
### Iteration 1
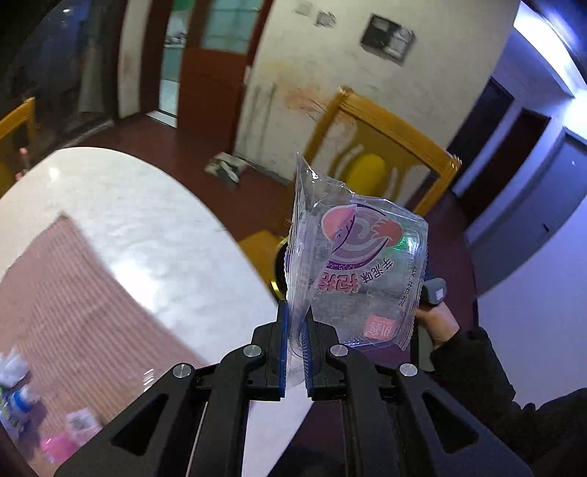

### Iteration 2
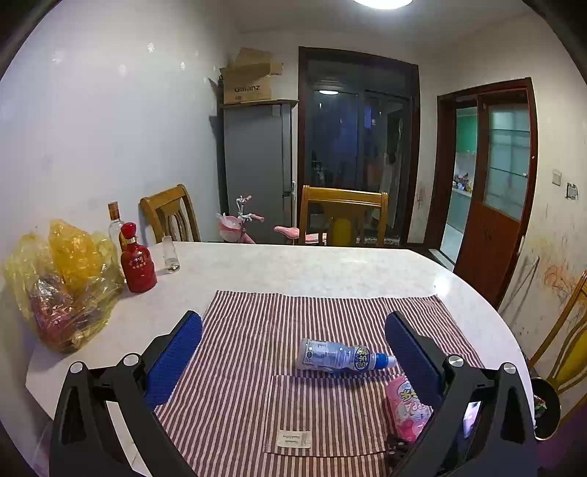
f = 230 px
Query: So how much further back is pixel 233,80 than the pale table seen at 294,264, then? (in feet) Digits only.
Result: 2.5
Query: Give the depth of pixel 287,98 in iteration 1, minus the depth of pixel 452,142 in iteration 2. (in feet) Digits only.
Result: -2.9
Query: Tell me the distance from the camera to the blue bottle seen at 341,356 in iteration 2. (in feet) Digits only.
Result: 1.1
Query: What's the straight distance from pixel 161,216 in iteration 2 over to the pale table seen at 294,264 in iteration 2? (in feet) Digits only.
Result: 2.5
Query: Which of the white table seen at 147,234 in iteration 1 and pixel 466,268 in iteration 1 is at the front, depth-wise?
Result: white table seen at 147,234 in iteration 1
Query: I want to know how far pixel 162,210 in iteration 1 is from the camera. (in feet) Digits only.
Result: 1.0
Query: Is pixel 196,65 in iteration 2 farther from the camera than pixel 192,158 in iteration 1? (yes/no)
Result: No.
